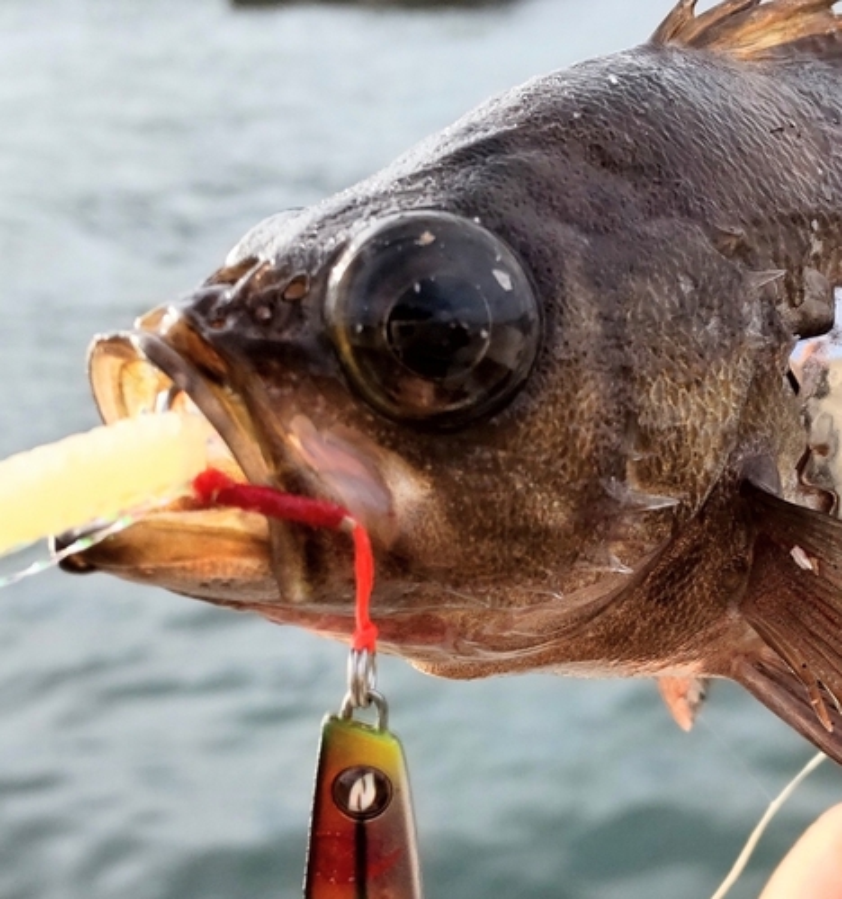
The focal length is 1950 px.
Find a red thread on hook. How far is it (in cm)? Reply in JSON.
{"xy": [301, 515], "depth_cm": 17.9}
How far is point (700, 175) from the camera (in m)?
0.217
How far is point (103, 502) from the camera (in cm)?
16.5
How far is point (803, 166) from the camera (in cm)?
22.8
